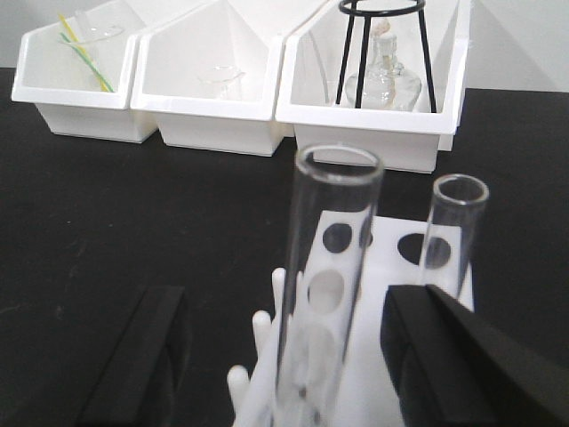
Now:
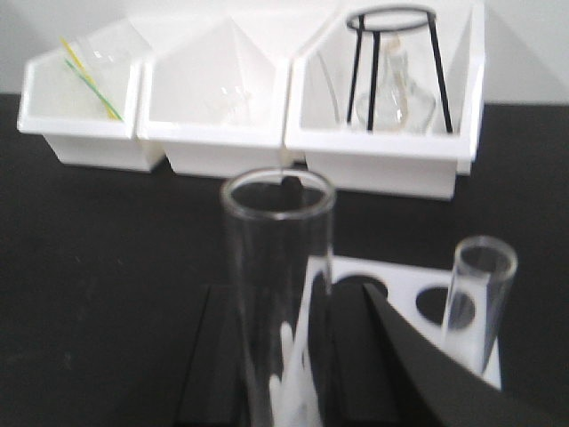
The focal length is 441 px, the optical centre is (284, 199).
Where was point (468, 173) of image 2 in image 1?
[449, 149]
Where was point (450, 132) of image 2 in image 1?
[434, 111]
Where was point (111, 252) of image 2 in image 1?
[103, 217]
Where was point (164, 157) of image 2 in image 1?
[155, 129]
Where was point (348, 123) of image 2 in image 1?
[337, 102]
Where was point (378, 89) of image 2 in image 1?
[367, 70]
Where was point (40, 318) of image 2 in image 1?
[33, 275]
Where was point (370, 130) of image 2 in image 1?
[358, 108]
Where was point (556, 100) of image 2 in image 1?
[537, 89]
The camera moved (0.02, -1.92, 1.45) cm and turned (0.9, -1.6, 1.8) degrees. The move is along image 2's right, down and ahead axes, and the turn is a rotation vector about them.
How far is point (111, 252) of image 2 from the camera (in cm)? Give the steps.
Same point in image 1: (103, 217)
Lens distortion: small
Corrected for the turn = (103, 217) rotated by (-0.9, 1.6, -1.8) degrees = (118, 229)
Parallax in y = 229 - 252 = -23 px
Pixels from centre = 229 - 199 = 30 px
Depth = (focal length × move down - pixels from centre × move ahead) / parallax = (441 × (-1.92) - 30 × 1.45) / (-23) = (-846.72 - 43.5) / (-23) = -890.22 / (-23) = 38.7 cm
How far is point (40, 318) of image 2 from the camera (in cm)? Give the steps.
Same point in image 1: (33, 275)
Lens distortion: small
Corrected for the turn = (33, 275) rotated by (-0.9, 1.6, -1.8) degrees = (51, 289)
Parallax in y = 289 - 318 = -29 px
Pixels from centre = 289 - 199 = 90 px
Depth = (focal length × move down - pixels from centre × move ahead) / parallax = (441 × (-1.92) - 90 × 1.45) / (-29) = (-846.72 - 130.5) / (-29) = -977.22 / (-29) = 33.7 cm
